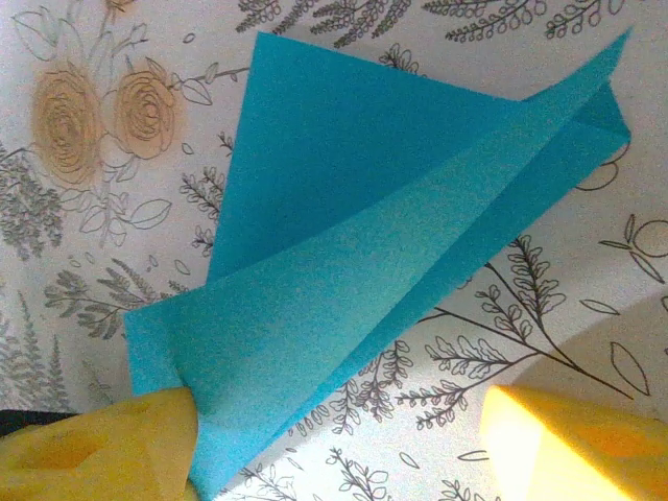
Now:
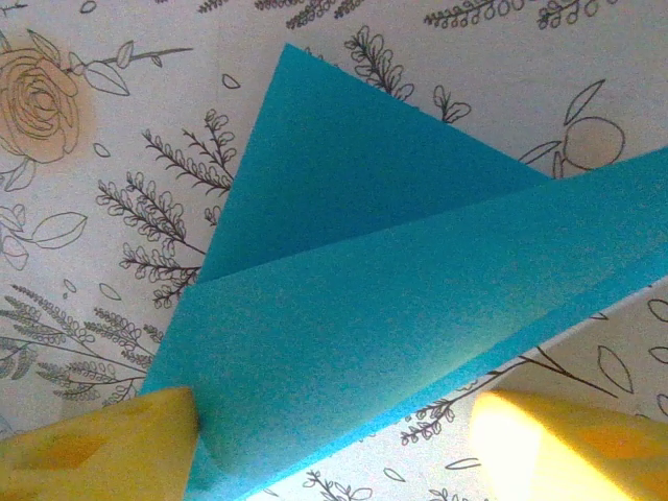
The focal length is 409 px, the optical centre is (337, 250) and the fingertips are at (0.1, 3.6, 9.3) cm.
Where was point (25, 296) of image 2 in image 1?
[120, 268]
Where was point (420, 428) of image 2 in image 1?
[434, 414]
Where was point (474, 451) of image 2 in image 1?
[483, 443]
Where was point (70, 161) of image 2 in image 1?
[164, 157]
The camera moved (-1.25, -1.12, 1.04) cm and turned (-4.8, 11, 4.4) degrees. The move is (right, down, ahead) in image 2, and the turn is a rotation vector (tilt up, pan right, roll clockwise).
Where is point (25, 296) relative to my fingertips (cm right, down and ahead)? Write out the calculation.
In image 1: (120, 268)
Lens distortion: small
Corrected for the turn = (120, 268) rotated by (4.8, -11, -4.4) degrees = (8, 256)
Parallax in y = 256 - 296 = -40 px
Pixels from centre = 256 - 250 = 6 px
Depth = (focal length · move down - pixels from centre · move ahead) / parallax = (409 · (-1.12) - 6 · 1.04) / (-40) = (-458.08 - 6.24) / (-40) = -464.32 / (-40) = 11.6 cm
Right of the camera ≈ -9.0 cm
Down from the camera ≈ 1.3 cm
From the fingertips = (right, down, depth) - fingertips = (-9.0, 1.3, 11.6) - (0.1, 3.6, 9.3) = (-9.1, -2.3, 2.3) cm
If I closed now, would that point be between the fingertips? no
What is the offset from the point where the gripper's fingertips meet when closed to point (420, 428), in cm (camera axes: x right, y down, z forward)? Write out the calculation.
In image 1: (434, 414)
Lens distortion: small
Corrected for the turn = (434, 414) rotated by (4.8, -11, -4.4) degrees = (362, 367)
Parallax in y = 367 - 428 = -61 px
Pixels from centre = 367 - 250 = 117 px
Depth = (focal length · move down - pixels from centre · move ahead) / parallax = (409 · (-1.12) - 117 · 1.04) / (-61) = (-458.08 - 121.68) / (-61) = -579.76 / (-61) = 9.5 cm
Right of the camera = (x - centre x) · depth / focal length = (420 - 337) · 9.5 / 409 = 1.9 cm
Down from the camera = (y - centre y) · depth / focal length = (428 - 250) · 9.5 / 409 = 4.1 cm
From the fingertips = (right, down, depth) - fingertips = (1.9, 4.1, 9.5) - (0.1, 3.6, 9.3) = (1.8, 0.5, 0.2) cm
If I closed now, would that point be between the fingertips? yes
